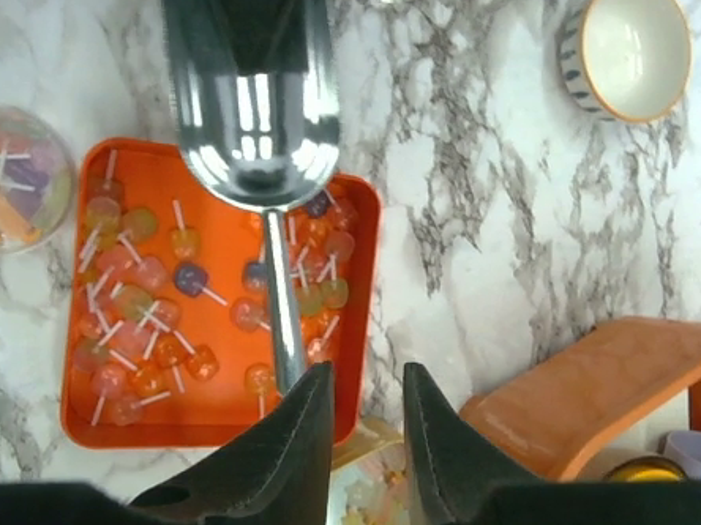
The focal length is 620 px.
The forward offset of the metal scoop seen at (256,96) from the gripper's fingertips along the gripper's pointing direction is 4.6 in.
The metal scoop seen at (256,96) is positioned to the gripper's left.
